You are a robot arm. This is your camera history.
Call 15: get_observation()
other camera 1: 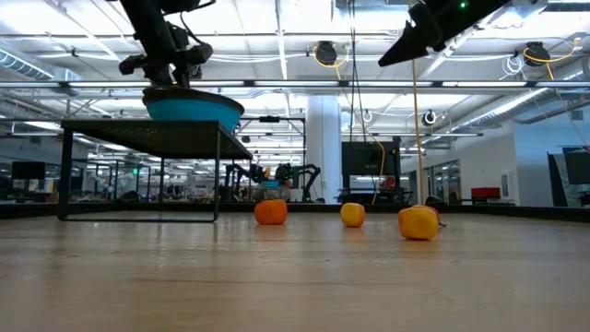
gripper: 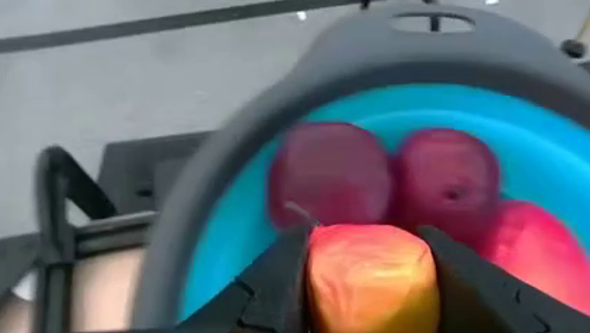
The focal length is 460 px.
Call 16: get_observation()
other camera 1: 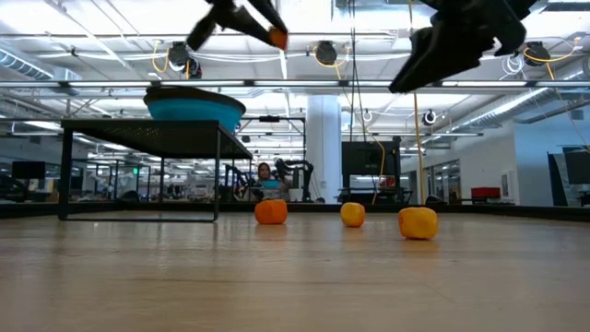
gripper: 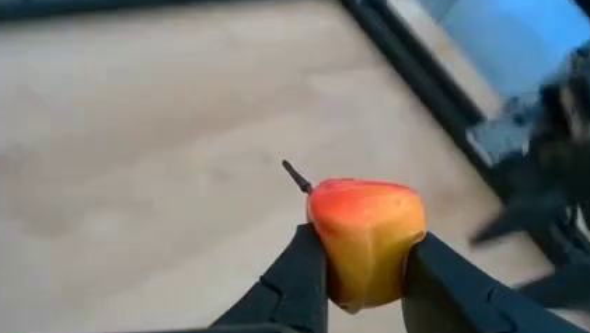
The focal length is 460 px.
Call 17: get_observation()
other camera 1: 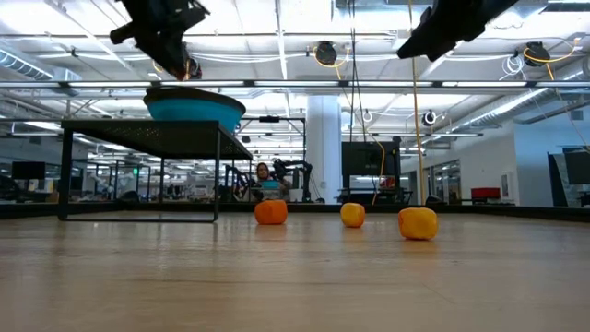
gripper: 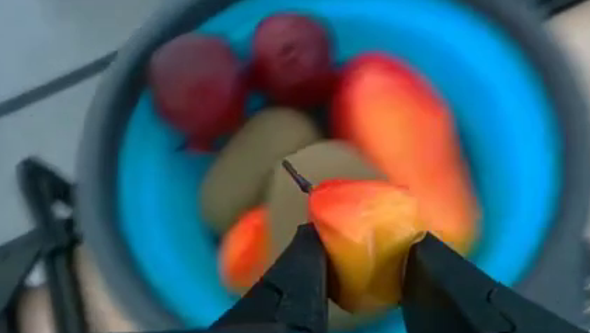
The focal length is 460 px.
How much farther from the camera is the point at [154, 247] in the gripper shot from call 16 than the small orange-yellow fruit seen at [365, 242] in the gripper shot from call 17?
26.2 centimetres

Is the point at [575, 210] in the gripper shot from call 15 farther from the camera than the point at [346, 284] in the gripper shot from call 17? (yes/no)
Yes

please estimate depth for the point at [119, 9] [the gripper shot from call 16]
45.8 centimetres

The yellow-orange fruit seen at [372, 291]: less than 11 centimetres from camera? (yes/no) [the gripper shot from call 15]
Yes

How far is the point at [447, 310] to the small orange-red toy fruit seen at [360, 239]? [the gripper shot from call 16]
2.5 centimetres

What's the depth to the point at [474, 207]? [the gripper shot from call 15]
15.1 centimetres

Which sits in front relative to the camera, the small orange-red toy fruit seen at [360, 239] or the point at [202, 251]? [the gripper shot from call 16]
The small orange-red toy fruit seen at [360, 239]

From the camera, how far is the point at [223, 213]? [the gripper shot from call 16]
39.2 centimetres

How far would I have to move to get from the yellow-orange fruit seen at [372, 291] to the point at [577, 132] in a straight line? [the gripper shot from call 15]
13.3 centimetres

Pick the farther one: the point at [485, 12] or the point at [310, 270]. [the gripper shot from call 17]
The point at [485, 12]

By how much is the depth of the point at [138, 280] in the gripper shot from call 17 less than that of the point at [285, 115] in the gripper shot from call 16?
31.7 centimetres

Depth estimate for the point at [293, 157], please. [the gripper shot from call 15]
14.4 centimetres

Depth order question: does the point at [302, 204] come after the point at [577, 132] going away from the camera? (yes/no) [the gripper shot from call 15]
No

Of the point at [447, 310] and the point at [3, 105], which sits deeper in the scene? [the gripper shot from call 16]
The point at [3, 105]

